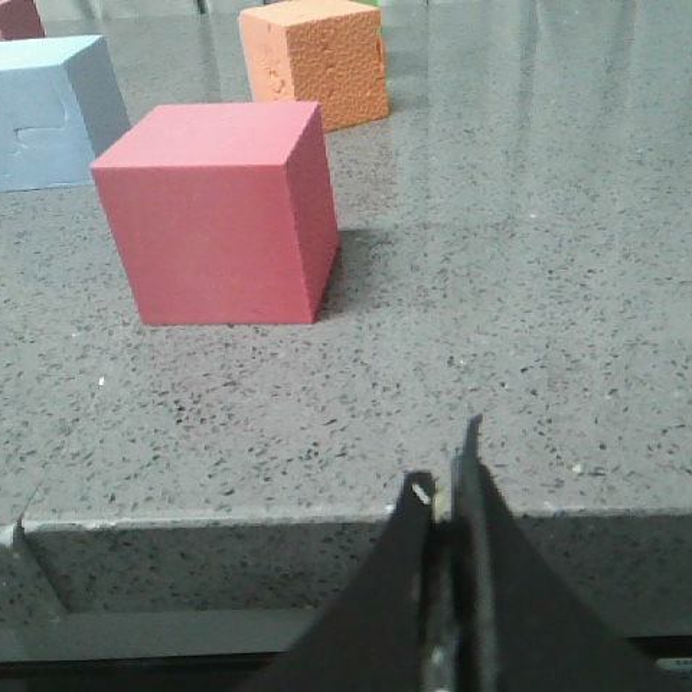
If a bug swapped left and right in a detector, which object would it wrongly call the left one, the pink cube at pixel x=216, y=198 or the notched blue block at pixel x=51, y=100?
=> the pink cube
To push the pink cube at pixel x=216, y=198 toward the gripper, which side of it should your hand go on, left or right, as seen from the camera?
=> left
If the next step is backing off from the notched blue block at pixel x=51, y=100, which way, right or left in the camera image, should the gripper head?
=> right
